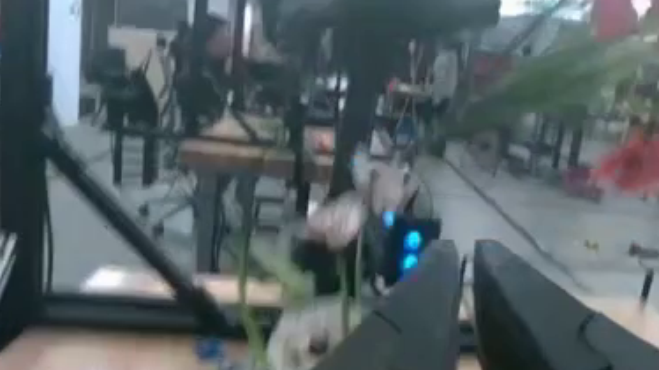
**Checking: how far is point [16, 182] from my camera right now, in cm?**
Approximately 67.9 centimeters.

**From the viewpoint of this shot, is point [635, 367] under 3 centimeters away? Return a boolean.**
False

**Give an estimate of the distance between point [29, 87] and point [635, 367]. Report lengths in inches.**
Roughly 27.7 inches in a straight line.

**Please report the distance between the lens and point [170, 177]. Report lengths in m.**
I'd estimate 2.061 meters.

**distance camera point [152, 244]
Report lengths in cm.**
Looks like 69.9 centimeters.

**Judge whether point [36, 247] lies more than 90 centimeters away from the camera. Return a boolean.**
False

